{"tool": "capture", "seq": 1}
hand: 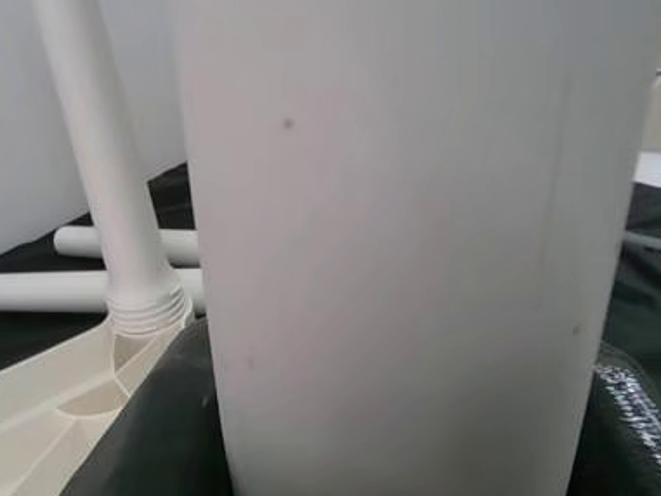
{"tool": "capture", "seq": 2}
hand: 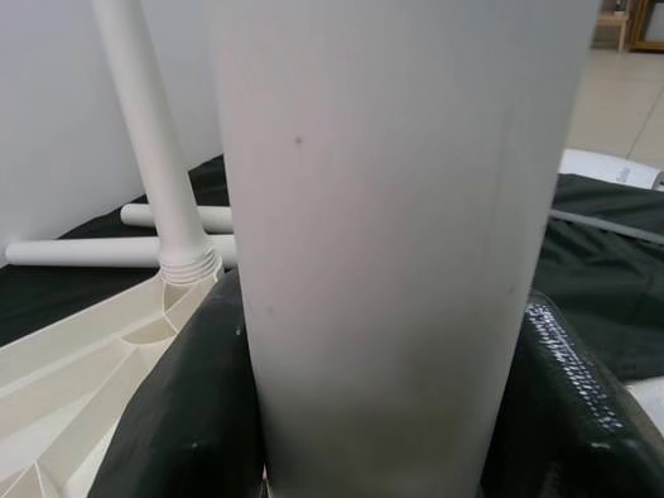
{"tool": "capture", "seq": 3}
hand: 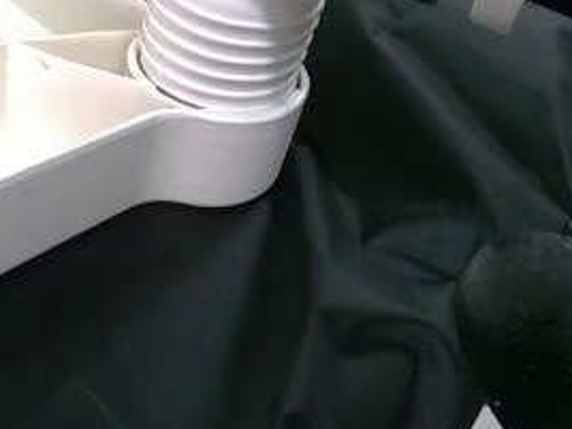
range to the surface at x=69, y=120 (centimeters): 21.5
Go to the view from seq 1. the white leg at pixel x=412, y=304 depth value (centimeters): 5.3
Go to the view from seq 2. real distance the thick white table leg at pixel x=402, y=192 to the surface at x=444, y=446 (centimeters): 3.1
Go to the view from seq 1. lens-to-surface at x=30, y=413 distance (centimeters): 37.5
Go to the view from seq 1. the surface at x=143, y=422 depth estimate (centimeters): 6.5
